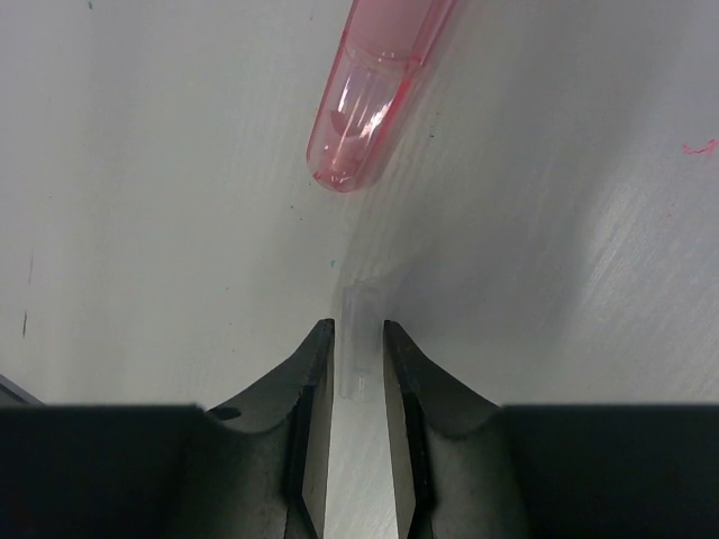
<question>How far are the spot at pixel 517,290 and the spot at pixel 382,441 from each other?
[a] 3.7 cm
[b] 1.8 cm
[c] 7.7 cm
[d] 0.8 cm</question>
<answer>c</answer>
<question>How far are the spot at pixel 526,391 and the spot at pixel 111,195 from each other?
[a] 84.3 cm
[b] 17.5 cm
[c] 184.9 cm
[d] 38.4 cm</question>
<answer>b</answer>
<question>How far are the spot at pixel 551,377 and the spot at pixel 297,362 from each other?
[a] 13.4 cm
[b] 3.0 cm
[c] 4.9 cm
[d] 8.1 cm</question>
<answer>d</answer>
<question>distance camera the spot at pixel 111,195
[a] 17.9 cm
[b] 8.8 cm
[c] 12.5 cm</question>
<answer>a</answer>
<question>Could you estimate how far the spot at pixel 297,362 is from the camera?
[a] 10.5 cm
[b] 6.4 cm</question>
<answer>a</answer>
